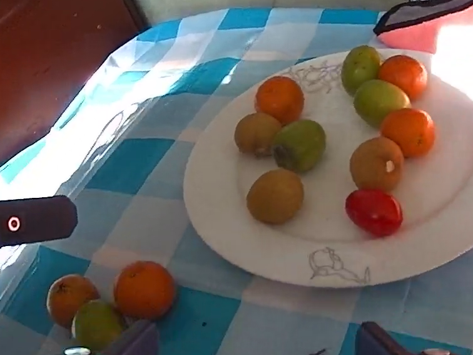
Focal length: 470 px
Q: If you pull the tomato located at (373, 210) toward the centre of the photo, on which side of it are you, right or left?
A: left
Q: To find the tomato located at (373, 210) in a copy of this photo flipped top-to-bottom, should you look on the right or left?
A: right
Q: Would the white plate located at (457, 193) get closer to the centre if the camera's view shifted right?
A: yes
